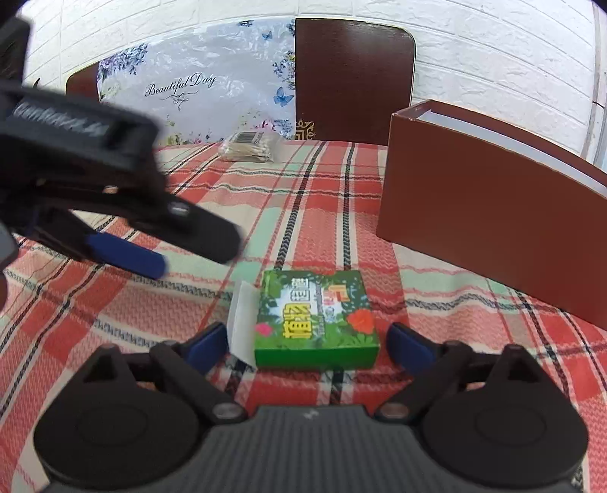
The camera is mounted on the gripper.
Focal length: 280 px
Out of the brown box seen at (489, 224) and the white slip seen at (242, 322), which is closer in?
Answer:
the white slip
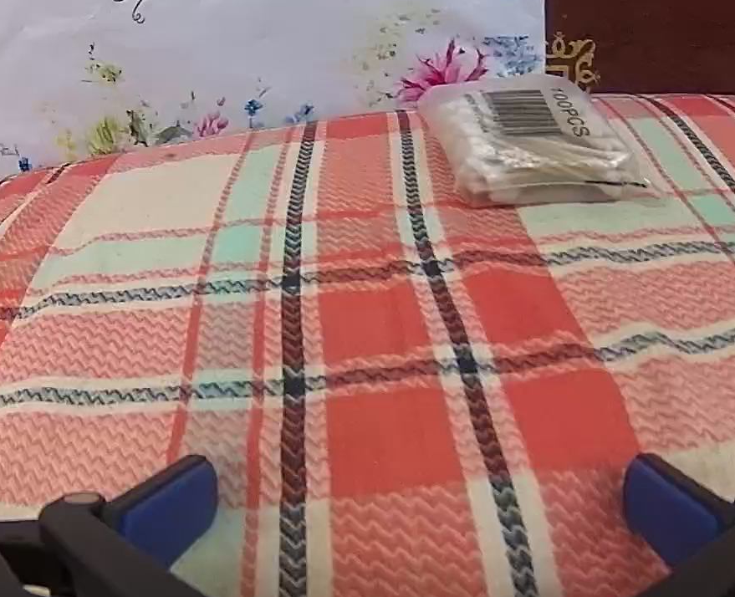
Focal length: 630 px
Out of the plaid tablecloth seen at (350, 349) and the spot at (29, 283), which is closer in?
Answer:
the plaid tablecloth seen at (350, 349)
